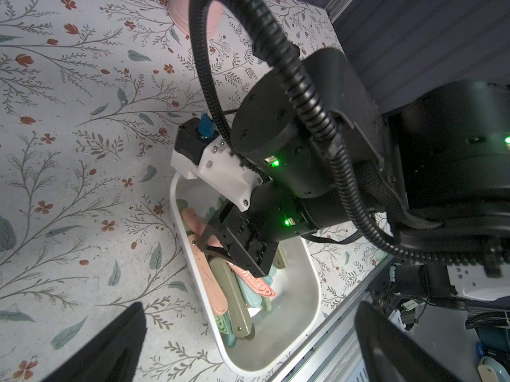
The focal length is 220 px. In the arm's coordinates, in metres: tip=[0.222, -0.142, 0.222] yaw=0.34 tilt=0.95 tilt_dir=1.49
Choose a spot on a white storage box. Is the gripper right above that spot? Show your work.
White storage box: pixel (282, 325)
Going straight down, the gripper lands at: (164, 290)
Offset right in the picture ≈ 0.160 m
Offset up in the picture ≈ -0.045 m
Picture right, in the arm's axes = (cos(yaw), sin(yaw)) = (cos(0.34), sin(0.34)) = (0.943, 0.333)
Picture up, in the arm's axes = (-sin(yaw), cos(yaw)) = (-0.333, 0.943)
Move = offset right × picture right + offset up × picture up = 0.160 × (0.943, 0.333) + (-0.045) × (-0.333, 0.943) = (0.166, 0.011) m
Target = tip + move = (0.222, -0.142) + (0.166, 0.011) = (0.388, -0.131) m
Length of the move = √(0.166² + 0.011²) = 0.166 m
Lined up (within 0.02 m)? 0.166 ≥ 0.02, so no
